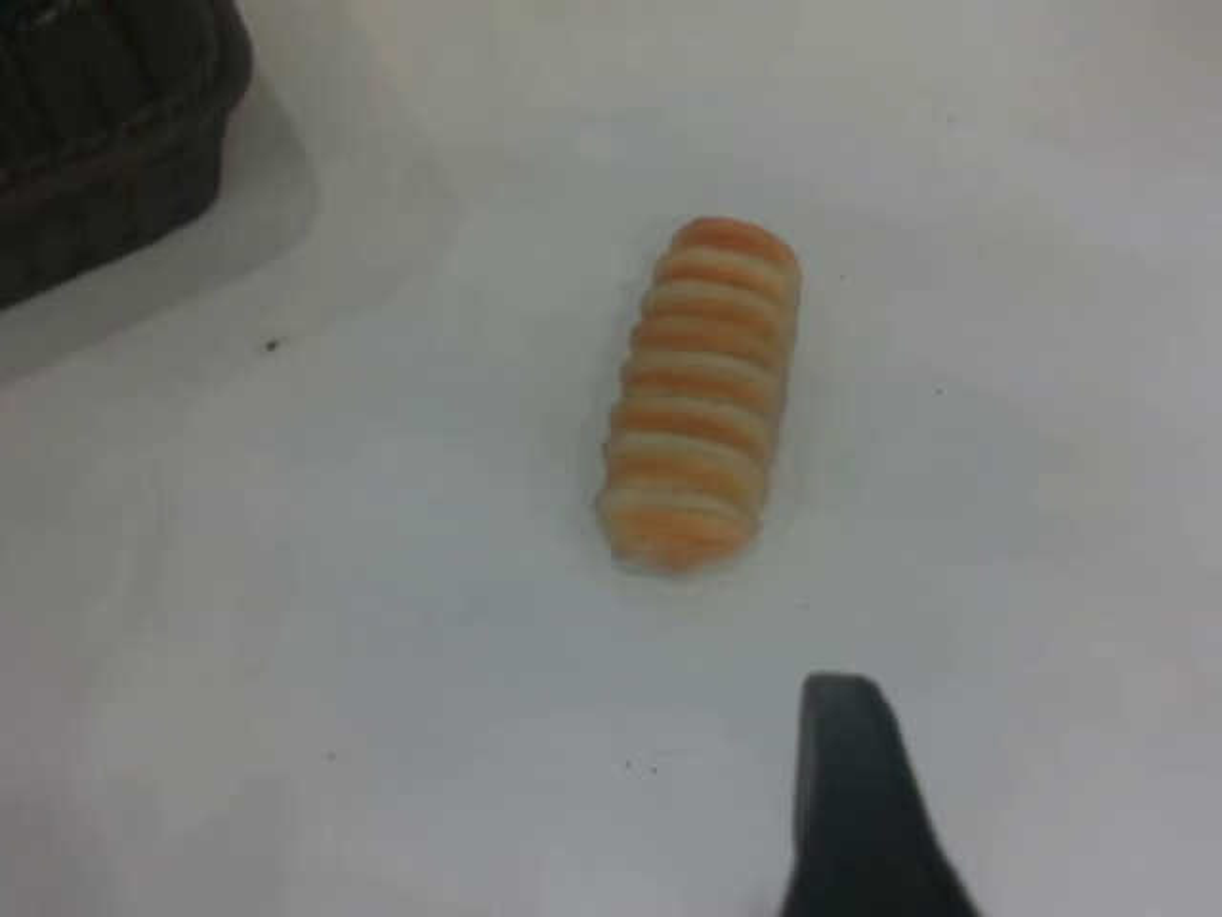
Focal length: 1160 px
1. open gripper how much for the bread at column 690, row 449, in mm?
62 mm
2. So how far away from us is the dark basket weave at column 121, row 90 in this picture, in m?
0.457 m
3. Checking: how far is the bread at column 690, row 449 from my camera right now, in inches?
16.5 in
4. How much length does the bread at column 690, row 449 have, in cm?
14.1 cm
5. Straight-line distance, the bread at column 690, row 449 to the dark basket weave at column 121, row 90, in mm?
263 mm
